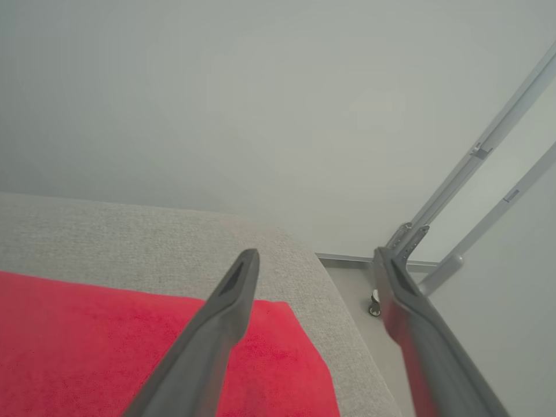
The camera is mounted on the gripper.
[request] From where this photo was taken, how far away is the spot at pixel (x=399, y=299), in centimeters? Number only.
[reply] 7.5
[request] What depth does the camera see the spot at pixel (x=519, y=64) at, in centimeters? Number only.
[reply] 49.5
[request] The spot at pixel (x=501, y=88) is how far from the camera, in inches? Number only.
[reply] 20.5
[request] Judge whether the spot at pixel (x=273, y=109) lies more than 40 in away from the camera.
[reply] no
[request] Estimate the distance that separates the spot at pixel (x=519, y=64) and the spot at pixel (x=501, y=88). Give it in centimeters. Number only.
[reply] 4.8
